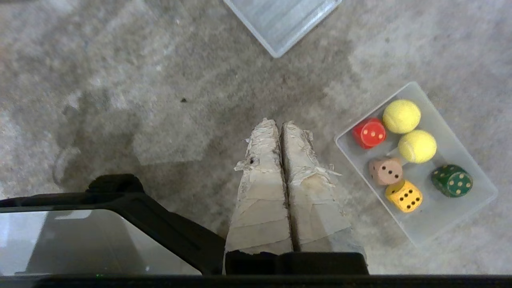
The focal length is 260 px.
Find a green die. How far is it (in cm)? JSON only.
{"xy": [451, 181], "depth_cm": 48.4}
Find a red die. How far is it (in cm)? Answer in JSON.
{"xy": [369, 133], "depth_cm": 48.5}
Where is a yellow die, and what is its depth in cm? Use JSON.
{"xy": [404, 196], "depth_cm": 49.6}
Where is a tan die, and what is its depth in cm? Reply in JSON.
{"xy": [385, 171], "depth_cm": 49.1}
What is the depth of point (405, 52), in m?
0.511
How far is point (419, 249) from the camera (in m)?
0.549
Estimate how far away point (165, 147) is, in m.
0.572
